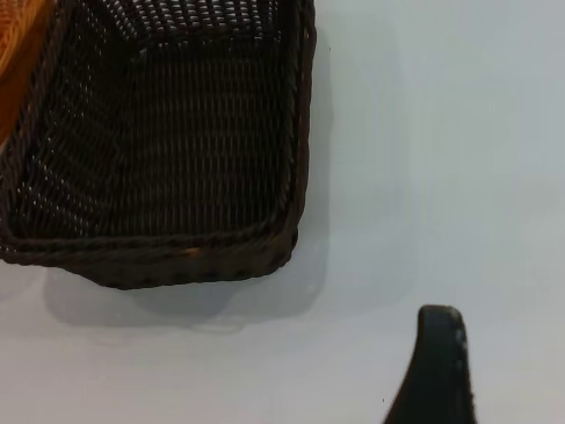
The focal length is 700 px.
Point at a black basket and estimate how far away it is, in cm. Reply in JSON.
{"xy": [173, 110], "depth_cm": 60.3}
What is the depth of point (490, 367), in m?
0.101
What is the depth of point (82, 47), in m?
0.580
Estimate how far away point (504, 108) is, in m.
0.600
